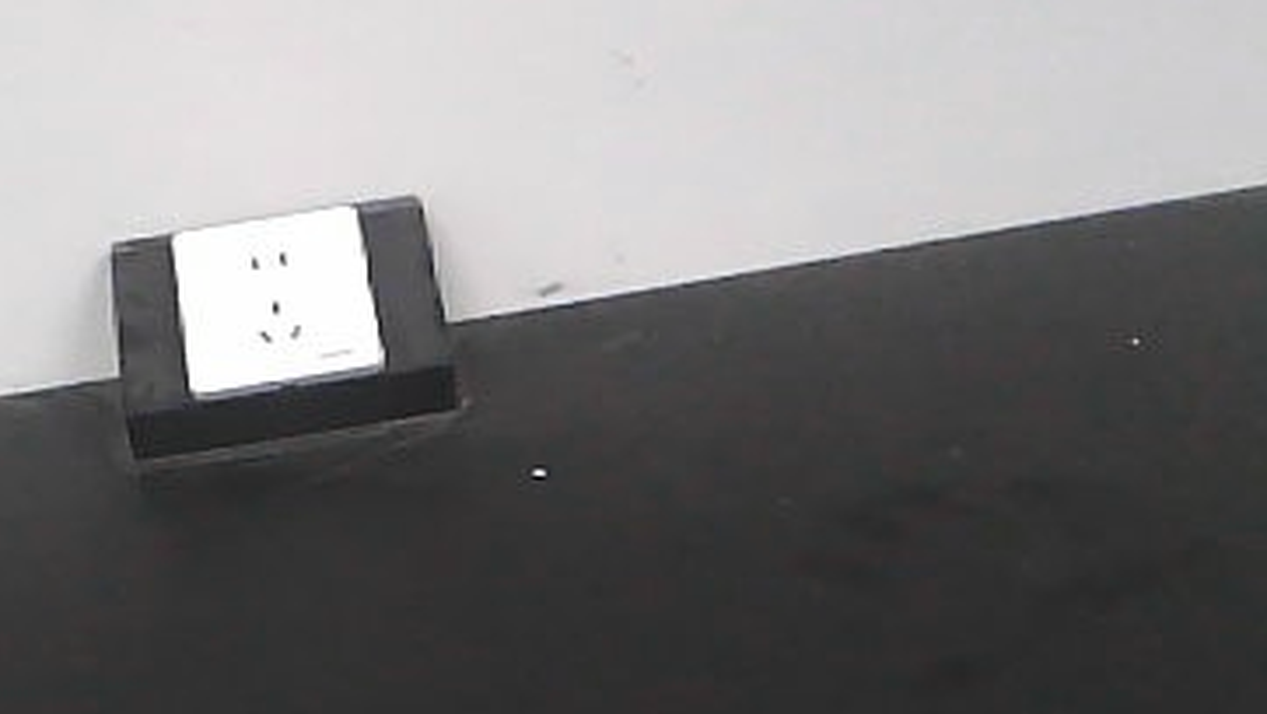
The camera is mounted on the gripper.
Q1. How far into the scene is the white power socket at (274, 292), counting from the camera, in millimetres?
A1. The camera is 764 mm from the white power socket at (274, 292).

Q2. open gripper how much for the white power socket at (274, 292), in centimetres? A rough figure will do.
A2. Around 8 cm, I'd say.

